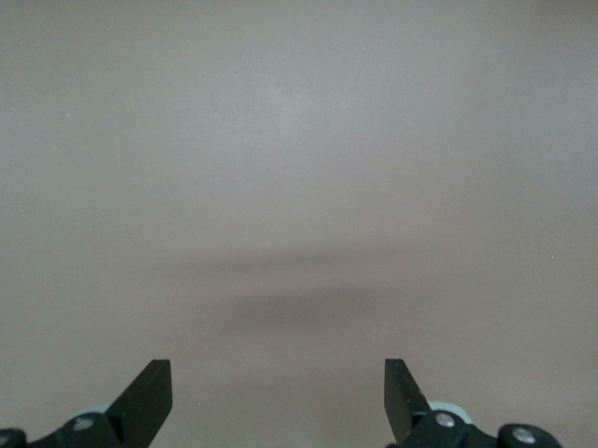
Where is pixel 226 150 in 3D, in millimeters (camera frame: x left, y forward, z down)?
(121, 584, -125)

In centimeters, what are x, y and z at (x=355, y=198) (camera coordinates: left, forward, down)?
(-8.9, 60.3, -5.0)

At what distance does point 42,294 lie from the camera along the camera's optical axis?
61.3 centimetres

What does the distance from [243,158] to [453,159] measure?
0.347m

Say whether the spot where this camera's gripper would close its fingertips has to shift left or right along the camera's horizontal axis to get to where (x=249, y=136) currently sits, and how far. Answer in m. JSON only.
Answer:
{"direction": "left", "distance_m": 0.075}

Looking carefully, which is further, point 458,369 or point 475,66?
point 458,369

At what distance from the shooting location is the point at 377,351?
0.649 m

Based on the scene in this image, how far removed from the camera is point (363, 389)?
66.0 cm

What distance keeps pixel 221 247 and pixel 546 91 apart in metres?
0.592

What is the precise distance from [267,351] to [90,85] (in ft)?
1.723

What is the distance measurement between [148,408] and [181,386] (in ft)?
1.926

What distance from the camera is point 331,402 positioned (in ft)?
2.172

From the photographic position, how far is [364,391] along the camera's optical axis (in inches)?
26.01

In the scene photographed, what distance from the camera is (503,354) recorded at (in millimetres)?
658

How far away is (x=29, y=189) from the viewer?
0.584m

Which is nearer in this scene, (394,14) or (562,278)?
(394,14)

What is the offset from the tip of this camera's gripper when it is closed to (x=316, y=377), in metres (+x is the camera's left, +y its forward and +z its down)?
(-0.036, 0.489, 0.208)

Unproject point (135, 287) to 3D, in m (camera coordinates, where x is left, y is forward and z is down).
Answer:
(0.284, 0.616, 0.102)

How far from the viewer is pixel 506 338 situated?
2.143ft

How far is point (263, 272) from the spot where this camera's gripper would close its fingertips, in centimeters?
45.8

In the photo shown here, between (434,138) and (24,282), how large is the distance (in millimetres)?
727

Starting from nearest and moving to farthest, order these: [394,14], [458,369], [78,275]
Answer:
[394,14]
[78,275]
[458,369]

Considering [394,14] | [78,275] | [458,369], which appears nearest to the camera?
[394,14]

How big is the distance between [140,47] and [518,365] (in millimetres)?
847

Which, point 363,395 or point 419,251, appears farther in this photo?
point 363,395

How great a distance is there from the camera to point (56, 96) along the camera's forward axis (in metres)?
0.563

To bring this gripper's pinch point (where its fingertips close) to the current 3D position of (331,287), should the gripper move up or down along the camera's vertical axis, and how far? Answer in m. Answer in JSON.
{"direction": "down", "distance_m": 0.040}
